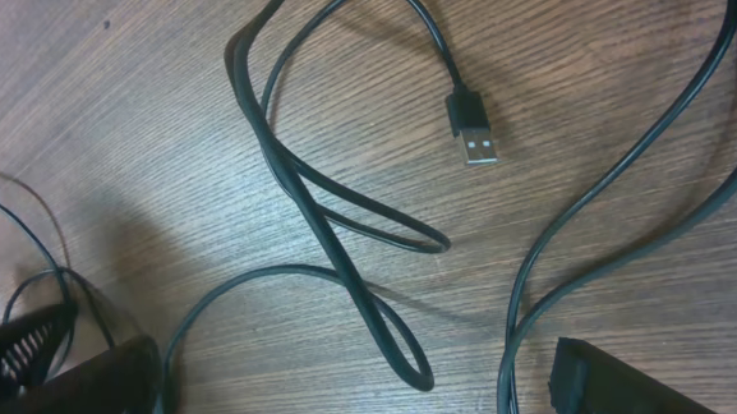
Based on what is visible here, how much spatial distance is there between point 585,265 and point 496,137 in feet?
0.191

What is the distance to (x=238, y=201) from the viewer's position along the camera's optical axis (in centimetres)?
22.1

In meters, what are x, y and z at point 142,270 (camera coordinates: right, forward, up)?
(-0.144, 0.261, -0.040)

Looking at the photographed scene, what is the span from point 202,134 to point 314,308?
0.113 meters

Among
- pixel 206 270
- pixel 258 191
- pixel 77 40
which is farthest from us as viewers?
pixel 77 40

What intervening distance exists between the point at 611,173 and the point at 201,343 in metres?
0.230

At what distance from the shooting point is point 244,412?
23.6 centimetres

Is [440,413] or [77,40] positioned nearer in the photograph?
[440,413]

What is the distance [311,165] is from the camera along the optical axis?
0.653ft

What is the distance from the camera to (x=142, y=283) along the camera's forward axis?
0.262m

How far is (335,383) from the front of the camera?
207 mm

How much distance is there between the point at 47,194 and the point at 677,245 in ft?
1.228

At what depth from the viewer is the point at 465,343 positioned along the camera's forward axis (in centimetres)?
17.7

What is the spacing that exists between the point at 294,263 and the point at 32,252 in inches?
9.66

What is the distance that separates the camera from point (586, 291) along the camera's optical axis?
0.155 metres

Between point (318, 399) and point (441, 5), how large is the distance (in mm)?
194

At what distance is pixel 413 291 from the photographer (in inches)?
7.25

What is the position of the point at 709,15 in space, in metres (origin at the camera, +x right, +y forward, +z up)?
(0.108, 0.132, 0.061)

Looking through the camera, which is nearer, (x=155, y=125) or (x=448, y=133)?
(x=448, y=133)

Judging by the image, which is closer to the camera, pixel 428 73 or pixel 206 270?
pixel 428 73

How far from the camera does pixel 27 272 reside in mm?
320

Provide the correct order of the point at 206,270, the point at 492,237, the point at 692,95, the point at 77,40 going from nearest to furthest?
the point at 692,95 < the point at 492,237 < the point at 206,270 < the point at 77,40

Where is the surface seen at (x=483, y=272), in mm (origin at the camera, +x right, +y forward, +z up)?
(47, 170, -27)
